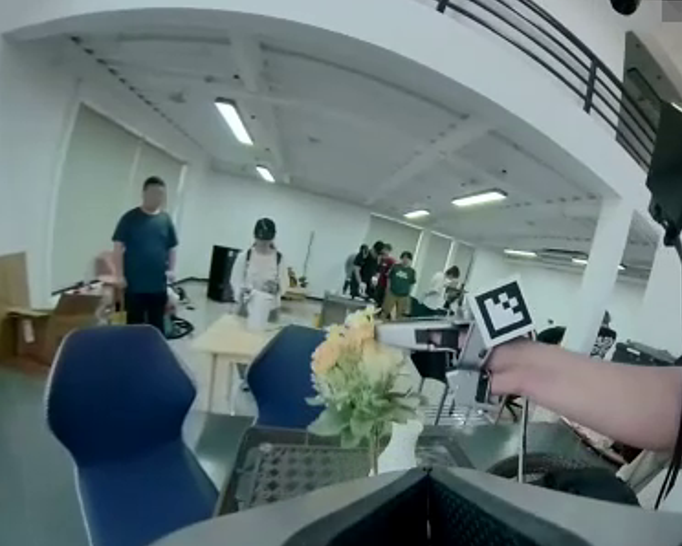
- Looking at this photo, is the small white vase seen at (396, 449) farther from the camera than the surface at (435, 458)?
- No
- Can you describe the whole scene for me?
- A wide-angle view shows a bright indoor space with white walls, ceiling lights and an upper level with a dark railing. In front, an arm reaches in with a gripper device bearing a black-and-white square marker, next to yellow and peach flowers and a white vase. Blue chairs, a light-coloured table and several people are farther back.
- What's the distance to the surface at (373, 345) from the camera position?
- 33 cm
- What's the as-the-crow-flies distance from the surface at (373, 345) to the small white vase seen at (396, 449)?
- 29 cm
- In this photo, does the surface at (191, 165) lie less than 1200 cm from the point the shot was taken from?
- Yes
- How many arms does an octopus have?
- An octopus has eight arms.
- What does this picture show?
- It shows an arm with a gripper device by a bunch of flowers in a large white room, with blue chairs and several people in the background.
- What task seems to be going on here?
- Handling flowers with a gripper, near a vase
